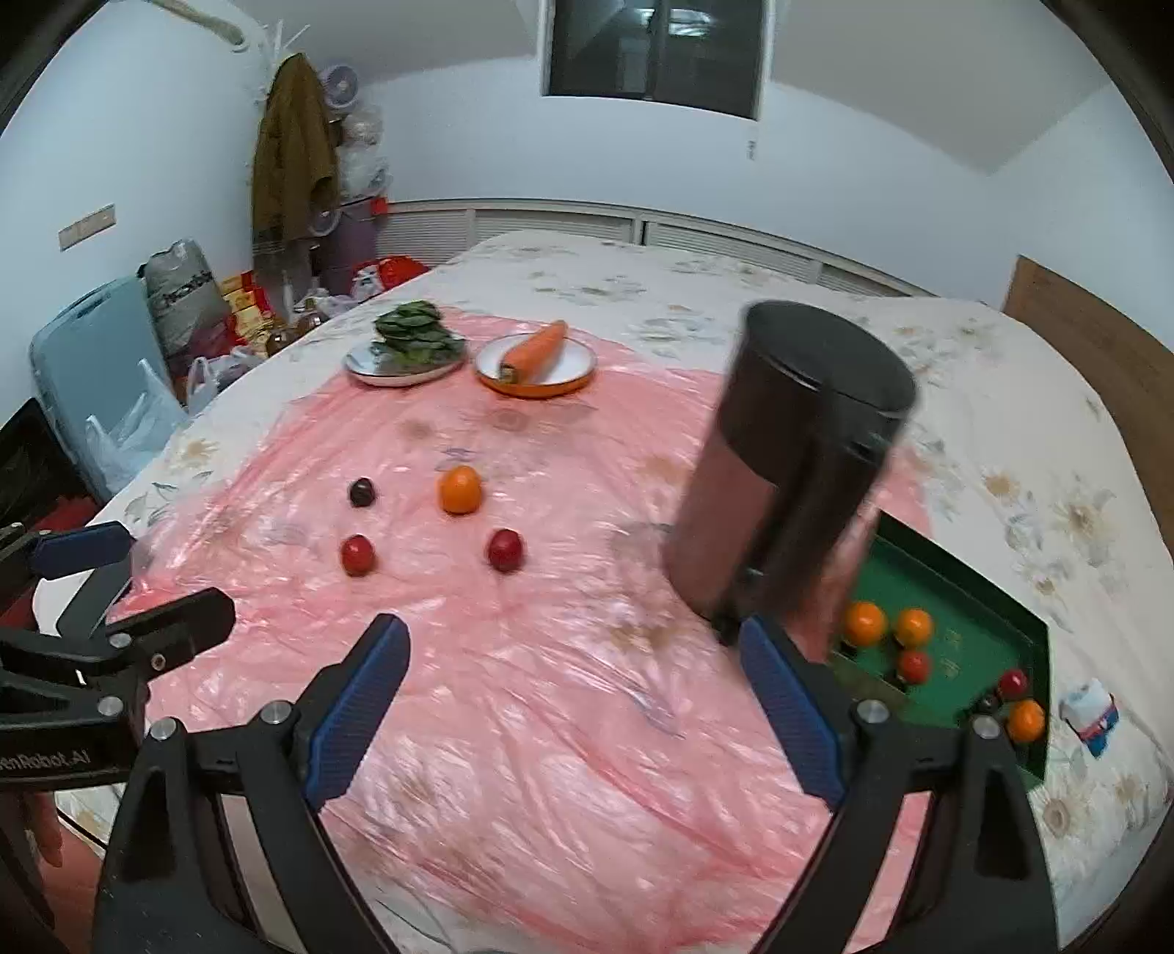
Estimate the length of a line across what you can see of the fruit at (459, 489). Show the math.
Actual span ≈ 4.5 cm
Opposite edges: (457, 466), (463, 514)
Span in the image = √((463 − 457)² + (514 − 466)²) = 48 px
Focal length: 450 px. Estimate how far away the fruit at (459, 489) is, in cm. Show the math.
Depth = focal length × actual span / span in the image = 450 × 4.5 / 48 = 42.2 cm
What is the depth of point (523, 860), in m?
0.188
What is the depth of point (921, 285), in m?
1.458
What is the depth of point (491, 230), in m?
1.879
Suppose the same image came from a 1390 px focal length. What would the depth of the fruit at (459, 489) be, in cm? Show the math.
Depth = focal length × actual span / span in the image = 1390 × 4.5 / 48 = 130.3 cm
